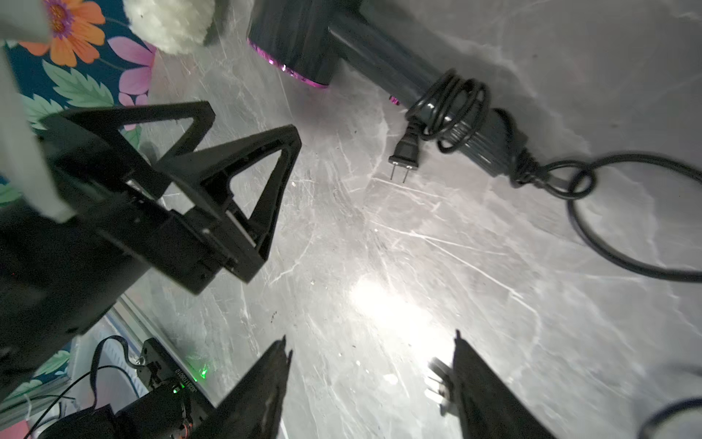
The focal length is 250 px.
On the wrist cam picture, the plug is away from where the fingers aim, vertically, by 3 cm up.
The plug lies ahead of the gripper tips, along the gripper axis, by 15 cm.
To grasp the plug, the jaws have to slide right.
